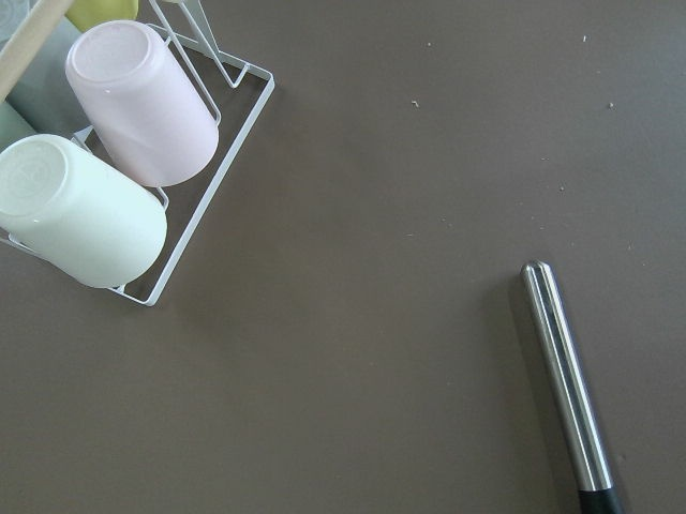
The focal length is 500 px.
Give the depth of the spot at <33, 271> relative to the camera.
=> approximately 41.2 cm
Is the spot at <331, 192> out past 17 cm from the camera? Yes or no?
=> yes
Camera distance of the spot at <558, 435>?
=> approximately 38.0 cm
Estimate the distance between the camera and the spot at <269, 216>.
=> approximately 42.4 cm
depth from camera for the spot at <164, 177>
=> approximately 32.7 cm
